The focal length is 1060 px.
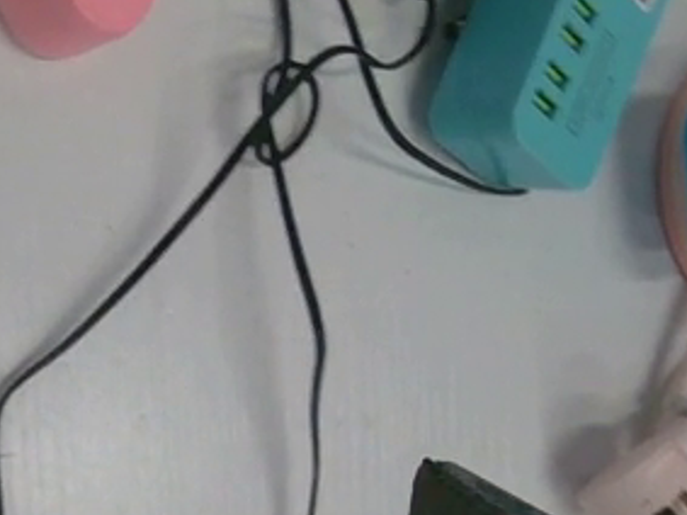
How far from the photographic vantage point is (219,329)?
0.290 metres

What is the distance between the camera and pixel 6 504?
254 millimetres

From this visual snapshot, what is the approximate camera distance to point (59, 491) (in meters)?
0.261

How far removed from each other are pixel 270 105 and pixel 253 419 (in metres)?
0.086

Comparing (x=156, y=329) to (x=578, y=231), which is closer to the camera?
(x=156, y=329)

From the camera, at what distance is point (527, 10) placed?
0.329m

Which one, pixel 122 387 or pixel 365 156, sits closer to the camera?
pixel 122 387

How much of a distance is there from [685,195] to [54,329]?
22.1 centimetres

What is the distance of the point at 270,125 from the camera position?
0.296 m

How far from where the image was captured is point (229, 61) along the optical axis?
0.308m

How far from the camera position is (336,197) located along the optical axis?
31.4 centimetres

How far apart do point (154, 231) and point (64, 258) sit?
2.7 centimetres

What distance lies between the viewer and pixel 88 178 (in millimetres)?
283

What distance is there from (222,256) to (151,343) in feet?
0.107

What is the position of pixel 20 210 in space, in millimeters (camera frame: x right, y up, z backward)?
(-86, 13, -273)

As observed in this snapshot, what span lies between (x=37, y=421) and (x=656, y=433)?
191 mm

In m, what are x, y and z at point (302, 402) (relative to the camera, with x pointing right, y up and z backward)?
(-0.012, -0.040, -0.295)

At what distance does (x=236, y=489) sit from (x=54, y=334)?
6.5 centimetres

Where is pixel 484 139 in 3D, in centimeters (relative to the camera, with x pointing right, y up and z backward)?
(3.8, 3.3, -32.4)

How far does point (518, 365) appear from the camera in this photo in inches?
12.87

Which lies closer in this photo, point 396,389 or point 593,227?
point 396,389
